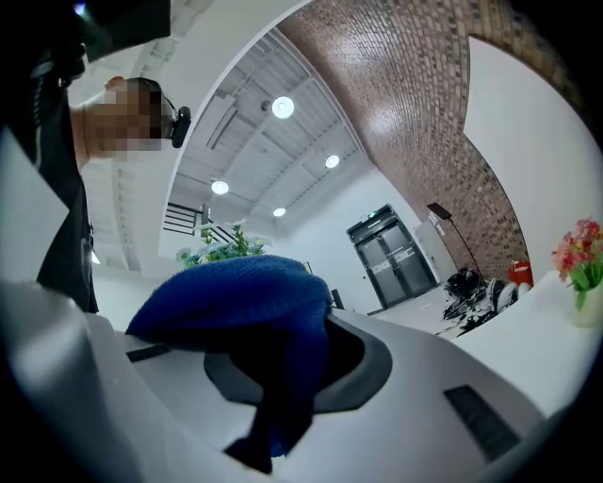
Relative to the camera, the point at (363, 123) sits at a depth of 2.96 metres.
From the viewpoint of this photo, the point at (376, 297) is 4.40 metres away.
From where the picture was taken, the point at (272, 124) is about 3.81 metres away.
